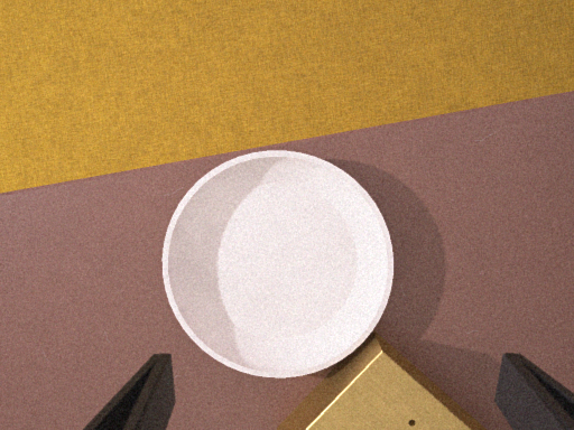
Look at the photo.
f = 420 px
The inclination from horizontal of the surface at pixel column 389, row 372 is 0°.
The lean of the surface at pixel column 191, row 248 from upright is 62°.
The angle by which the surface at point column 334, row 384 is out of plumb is 0°.
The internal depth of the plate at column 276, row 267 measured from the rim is 1.4cm.
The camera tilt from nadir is 6°.
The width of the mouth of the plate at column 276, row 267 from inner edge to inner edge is 13.2cm.
